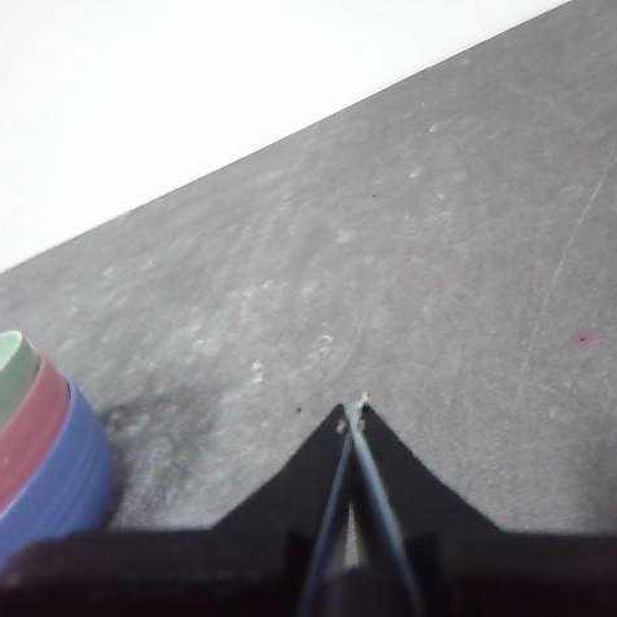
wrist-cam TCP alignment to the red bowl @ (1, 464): left 16 centimeters; down 9 centimeters
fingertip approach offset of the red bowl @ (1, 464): 11 centimeters
